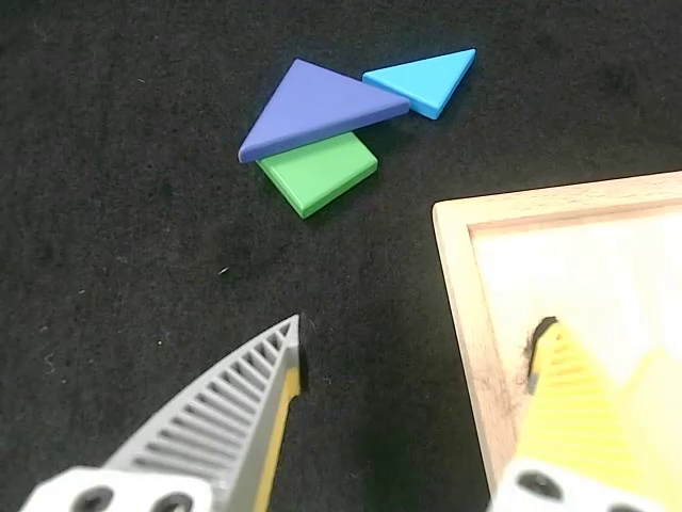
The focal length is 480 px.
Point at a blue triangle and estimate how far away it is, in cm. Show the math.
Pixel: (425, 80)
Endpoints: (418, 61), (430, 118)
Span in pixels = √((430 − 418)² + (118 − 61)²) = 58 px
True span ≈ 2.4 cm
Distance = focal length × true span / span in pixels = 480 × 2.4 / 58 = 19.9 cm
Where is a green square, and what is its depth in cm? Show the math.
Pixel: (320, 173)
Endpoints: (280, 191), (358, 138)
Span in pixels = √((358 − 280)² + (191 − 138)²) = 94 px
True span ≈ 3.5 cm
Distance = focal length × true span / span in pixels = 480 × 3.5 / 94 = 17.9 cm
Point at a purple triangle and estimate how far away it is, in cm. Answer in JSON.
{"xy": [320, 107], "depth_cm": 17.5}
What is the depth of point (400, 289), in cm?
16.9
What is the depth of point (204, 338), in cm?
16.5
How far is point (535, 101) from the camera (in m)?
0.194
